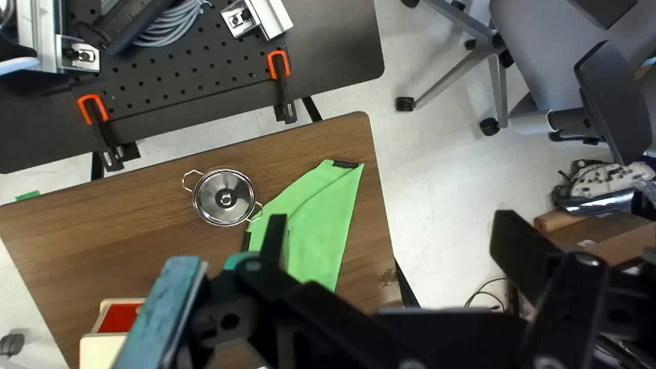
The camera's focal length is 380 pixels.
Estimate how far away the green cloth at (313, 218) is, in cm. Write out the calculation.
Actual size ≈ 16.2 cm
Edges: (263, 207), (348, 227)
Apparent size = sqrt((348 - 263)^2 + (227 - 207)^2) = 87 px
Depth = focal length * actual size / apparent size = 380 * 16.2 / 87 = 70.8 cm
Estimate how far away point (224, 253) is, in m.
0.683
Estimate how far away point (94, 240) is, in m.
0.621
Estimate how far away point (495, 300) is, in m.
1.706
